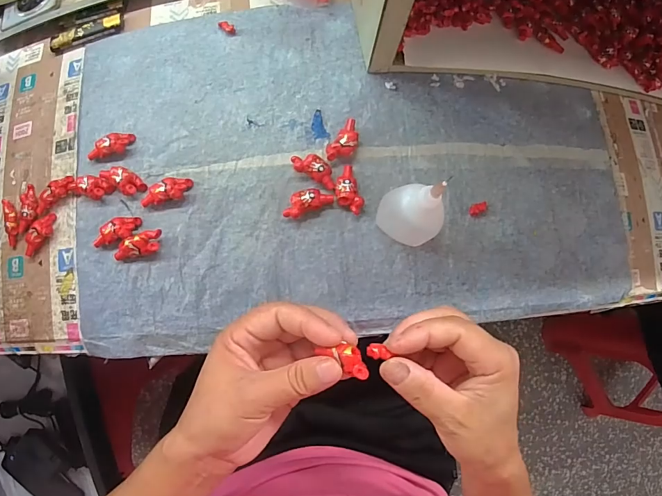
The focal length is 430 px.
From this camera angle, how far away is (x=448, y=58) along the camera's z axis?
35.1 cm

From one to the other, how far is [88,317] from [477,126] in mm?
367

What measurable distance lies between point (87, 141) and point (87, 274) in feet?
0.394

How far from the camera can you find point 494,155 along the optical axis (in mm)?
349

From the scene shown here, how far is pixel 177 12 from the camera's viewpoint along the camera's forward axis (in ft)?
1.140

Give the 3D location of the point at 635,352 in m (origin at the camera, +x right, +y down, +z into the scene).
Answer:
(0.629, 0.184, 0.692)

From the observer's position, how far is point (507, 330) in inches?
41.75

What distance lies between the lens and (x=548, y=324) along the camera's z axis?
1053 mm

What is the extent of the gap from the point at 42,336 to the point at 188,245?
156 mm

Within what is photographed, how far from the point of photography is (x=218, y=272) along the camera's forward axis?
1.049 ft

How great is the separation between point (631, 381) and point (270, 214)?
1305 millimetres

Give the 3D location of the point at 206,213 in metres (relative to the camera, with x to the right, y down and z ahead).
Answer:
(-0.096, -0.028, 0.325)

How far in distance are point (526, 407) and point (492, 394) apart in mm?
967

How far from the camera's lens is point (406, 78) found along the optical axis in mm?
353

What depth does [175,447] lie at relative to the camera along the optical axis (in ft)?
0.795

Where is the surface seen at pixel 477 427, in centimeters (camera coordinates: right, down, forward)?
(9.2, 10.5, 23.3)

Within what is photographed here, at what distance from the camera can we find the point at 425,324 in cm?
24.0
